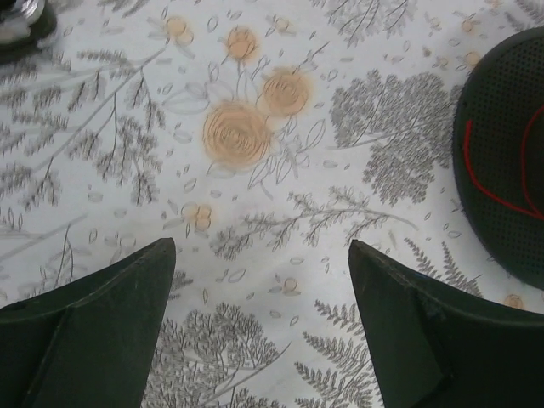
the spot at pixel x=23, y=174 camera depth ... 17.1 centimetres
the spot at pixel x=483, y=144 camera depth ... 22.7 centimetres
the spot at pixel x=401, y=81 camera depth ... 22.0 centimetres
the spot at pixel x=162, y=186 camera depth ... 18.5 centimetres
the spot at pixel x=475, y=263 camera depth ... 22.4 centimetres
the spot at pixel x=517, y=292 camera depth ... 23.0 centimetres
